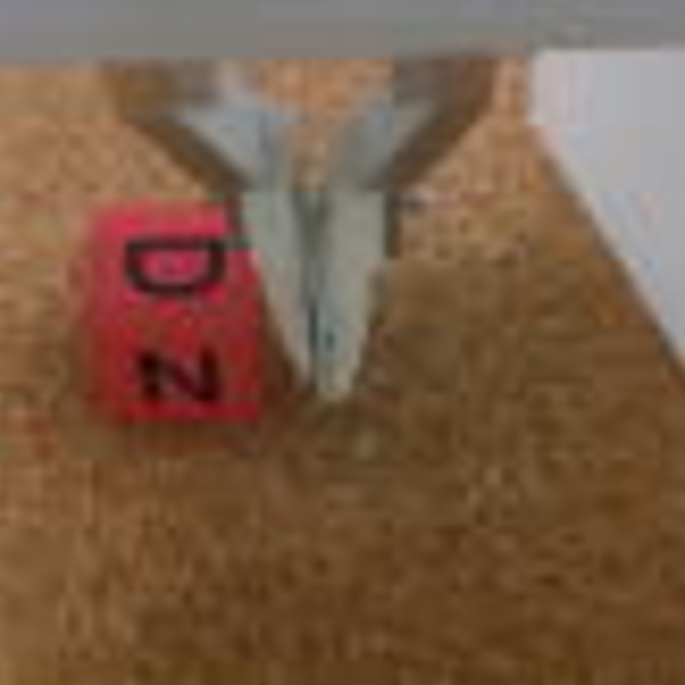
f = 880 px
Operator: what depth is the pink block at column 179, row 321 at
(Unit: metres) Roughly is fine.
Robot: 0.17
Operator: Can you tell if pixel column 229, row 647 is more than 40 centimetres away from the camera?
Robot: No
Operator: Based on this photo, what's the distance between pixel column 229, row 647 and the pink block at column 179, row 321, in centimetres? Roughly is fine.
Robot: 6
